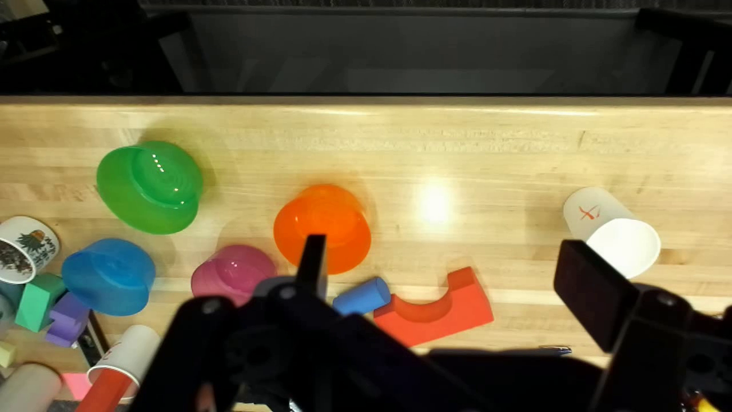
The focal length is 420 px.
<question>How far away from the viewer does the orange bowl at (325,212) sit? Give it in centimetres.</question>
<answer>53</answer>
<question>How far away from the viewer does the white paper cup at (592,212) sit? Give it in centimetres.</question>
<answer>45</answer>
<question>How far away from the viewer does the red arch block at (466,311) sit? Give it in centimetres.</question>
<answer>56</answer>
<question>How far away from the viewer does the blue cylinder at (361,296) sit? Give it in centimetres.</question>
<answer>57</answer>
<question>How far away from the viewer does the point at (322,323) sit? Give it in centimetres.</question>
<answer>9</answer>
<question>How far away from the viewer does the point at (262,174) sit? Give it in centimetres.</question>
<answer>52</answer>
